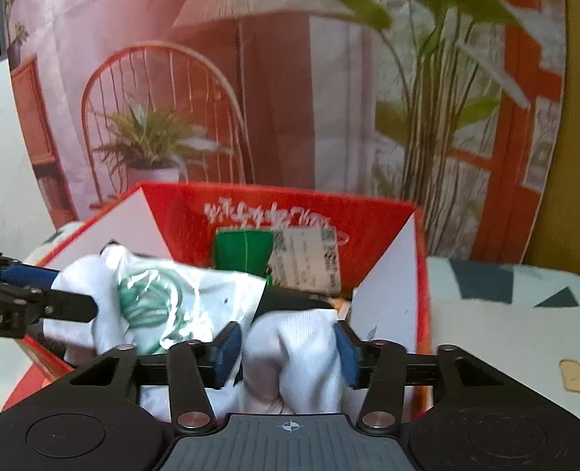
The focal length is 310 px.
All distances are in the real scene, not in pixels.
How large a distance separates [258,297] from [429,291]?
236mm

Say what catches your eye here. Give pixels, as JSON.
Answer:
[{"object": "rolled white sock", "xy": [297, 347]}]

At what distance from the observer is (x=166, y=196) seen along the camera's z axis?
34.1cm

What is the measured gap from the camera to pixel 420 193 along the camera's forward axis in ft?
1.55

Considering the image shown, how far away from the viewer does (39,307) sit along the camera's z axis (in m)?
0.13

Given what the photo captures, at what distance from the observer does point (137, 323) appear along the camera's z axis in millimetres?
208

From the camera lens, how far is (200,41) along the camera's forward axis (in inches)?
16.69

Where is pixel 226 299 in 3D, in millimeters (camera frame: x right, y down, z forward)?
(-46, 46, 218)

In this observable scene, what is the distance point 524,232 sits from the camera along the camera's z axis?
432mm

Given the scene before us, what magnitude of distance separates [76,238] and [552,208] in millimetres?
665

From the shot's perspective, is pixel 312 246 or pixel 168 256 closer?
pixel 312 246

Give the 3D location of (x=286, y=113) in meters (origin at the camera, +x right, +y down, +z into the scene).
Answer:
(-0.005, -0.192, 0.467)

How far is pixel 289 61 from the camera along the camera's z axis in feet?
1.37

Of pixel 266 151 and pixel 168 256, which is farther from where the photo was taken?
pixel 266 151

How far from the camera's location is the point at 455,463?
3.7 centimetres

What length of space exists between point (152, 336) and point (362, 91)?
0.41 metres

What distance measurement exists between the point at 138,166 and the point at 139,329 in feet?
1.60

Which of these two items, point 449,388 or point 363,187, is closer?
point 449,388
